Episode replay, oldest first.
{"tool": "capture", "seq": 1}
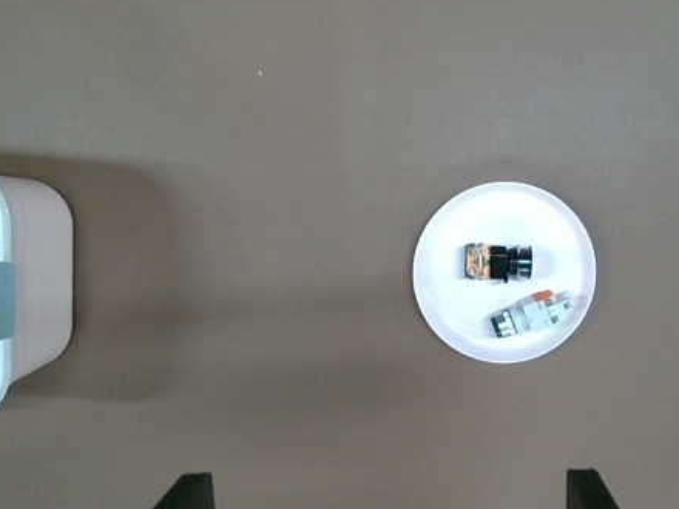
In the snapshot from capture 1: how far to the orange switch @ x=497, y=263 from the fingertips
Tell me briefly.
I'd put it at 44.5 cm.
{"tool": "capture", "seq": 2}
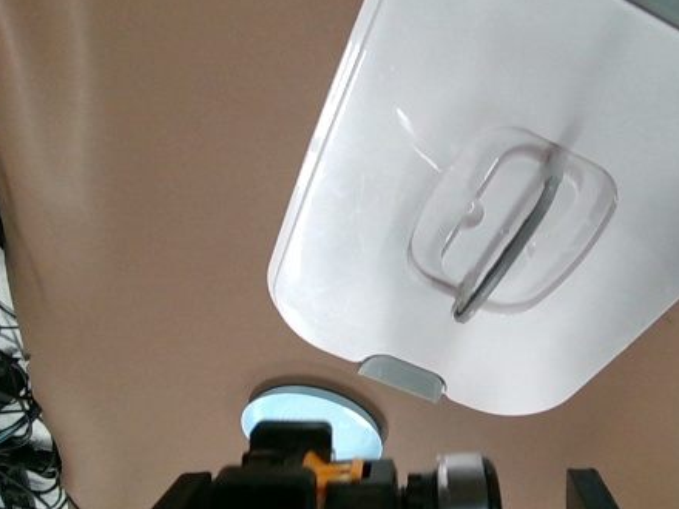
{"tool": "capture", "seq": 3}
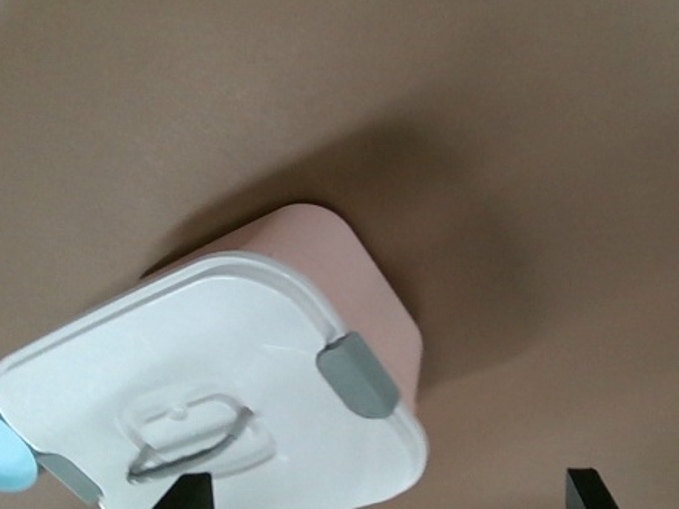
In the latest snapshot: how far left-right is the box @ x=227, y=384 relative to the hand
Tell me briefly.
My estimate is 13.0 cm left.
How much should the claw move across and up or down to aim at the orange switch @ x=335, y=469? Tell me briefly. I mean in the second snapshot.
You'd go 1.5 cm left and 0.3 cm up.
